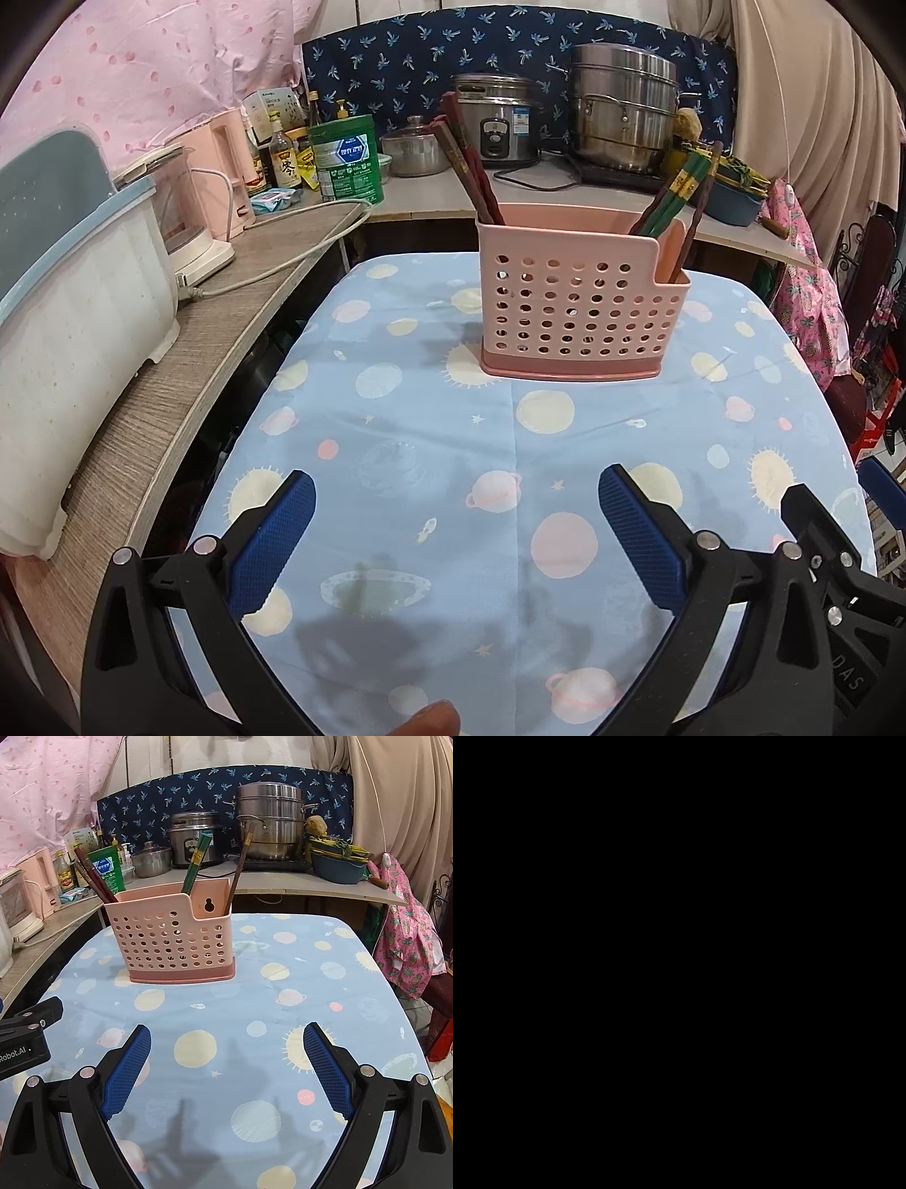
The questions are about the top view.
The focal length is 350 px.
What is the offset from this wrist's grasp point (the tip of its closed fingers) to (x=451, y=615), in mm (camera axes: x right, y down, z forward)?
(-2, 122, 50)

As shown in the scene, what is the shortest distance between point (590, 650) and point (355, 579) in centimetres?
16.2

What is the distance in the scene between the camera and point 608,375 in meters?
0.307

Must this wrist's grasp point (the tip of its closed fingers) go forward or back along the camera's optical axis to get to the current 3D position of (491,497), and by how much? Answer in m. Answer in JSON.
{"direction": "forward", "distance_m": 0.108}

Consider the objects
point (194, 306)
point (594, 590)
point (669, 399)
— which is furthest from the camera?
point (194, 306)

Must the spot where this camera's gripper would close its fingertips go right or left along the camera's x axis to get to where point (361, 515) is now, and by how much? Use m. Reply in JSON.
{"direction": "left", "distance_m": 0.068}

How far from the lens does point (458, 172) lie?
0.658ft

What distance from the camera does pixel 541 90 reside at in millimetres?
805

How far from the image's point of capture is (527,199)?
59.5 cm

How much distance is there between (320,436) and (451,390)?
127mm

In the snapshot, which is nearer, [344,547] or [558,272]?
[344,547]

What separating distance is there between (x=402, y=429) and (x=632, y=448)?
19.3 cm

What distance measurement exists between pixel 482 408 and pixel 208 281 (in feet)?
1.403

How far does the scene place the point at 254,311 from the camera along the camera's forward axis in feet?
1.077

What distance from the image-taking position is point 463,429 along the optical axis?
0.284 meters

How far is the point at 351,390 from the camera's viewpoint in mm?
324

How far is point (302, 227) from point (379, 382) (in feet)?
1.135

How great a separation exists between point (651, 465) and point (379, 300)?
0.357 m

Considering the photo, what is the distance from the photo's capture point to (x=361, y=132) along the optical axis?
505 millimetres

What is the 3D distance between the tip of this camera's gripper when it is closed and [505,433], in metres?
0.155

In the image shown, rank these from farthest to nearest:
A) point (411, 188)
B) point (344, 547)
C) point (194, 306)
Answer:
point (411, 188) → point (194, 306) → point (344, 547)

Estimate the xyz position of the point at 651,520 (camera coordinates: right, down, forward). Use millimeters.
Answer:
(52, 40, 75)

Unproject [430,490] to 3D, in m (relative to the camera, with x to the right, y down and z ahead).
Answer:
(-0.017, 0.091, 0.247)

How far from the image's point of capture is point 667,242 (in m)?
0.263

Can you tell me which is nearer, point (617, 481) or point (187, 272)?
point (617, 481)

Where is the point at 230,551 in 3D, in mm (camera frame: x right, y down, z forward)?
(-54, 45, 62)

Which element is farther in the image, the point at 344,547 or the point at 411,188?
the point at 411,188
